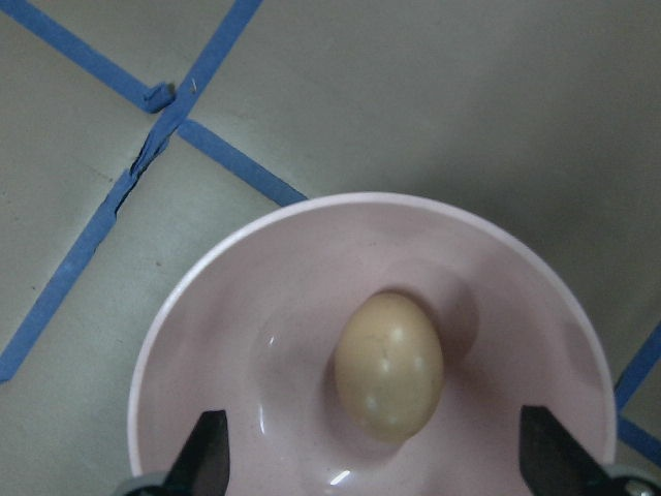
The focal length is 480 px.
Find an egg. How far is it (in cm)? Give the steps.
Position in the image: (388, 364)
Edges: (388, 292), (388, 442)
Size in the image = 442 - 292 = 150 px
True size: about 5.7 cm
Distance from the camera = focal length * true size / size in the image = 480 * 5.7 / 150 = 18.2 cm
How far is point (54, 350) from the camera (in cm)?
21.9
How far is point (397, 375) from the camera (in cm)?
17.6
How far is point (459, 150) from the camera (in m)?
0.211
